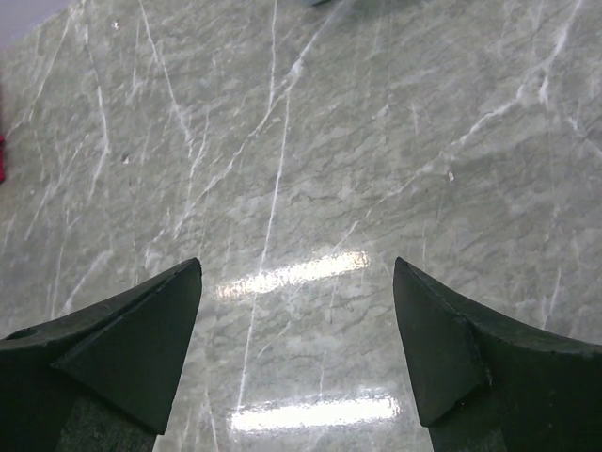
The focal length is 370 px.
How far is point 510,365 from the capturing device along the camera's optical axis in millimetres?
62

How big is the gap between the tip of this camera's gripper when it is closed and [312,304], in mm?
179

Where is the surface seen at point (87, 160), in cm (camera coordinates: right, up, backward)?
(-28.3, 8.1, -46.8)

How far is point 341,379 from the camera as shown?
0.301m

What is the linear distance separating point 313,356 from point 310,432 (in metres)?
0.061

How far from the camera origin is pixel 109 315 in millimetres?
88

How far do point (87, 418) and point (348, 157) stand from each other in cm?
28.5

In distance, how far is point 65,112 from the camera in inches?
19.76

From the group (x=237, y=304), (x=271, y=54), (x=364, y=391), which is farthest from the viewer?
(x=271, y=54)

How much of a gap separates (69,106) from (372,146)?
1.422 ft

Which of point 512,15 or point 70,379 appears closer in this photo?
point 70,379

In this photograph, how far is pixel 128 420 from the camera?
0.091 meters

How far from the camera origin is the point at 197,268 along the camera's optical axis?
145mm

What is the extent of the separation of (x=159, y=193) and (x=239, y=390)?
0.225 metres

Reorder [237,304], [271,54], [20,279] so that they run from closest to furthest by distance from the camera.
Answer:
[237,304] < [271,54] < [20,279]

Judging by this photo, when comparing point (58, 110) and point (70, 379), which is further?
point (58, 110)

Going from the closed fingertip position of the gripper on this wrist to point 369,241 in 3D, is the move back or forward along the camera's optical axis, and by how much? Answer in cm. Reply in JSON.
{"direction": "forward", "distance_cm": 16.1}

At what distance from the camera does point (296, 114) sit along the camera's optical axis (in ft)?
1.173

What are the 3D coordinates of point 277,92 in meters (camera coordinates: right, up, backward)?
(-0.031, 0.132, -0.370)

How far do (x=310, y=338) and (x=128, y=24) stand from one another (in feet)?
1.507

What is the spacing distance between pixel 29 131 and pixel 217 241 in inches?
15.00

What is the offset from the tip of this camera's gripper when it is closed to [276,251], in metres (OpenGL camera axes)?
(-0.025, -0.007, -0.194)

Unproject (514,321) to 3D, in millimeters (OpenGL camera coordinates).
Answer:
(48, -23, -85)

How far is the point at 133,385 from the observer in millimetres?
93

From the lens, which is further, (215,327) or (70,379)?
(215,327)

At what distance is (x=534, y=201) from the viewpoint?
0.878 ft

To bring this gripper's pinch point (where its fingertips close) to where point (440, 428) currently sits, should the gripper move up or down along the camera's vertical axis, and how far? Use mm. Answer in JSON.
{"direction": "down", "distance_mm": 35}
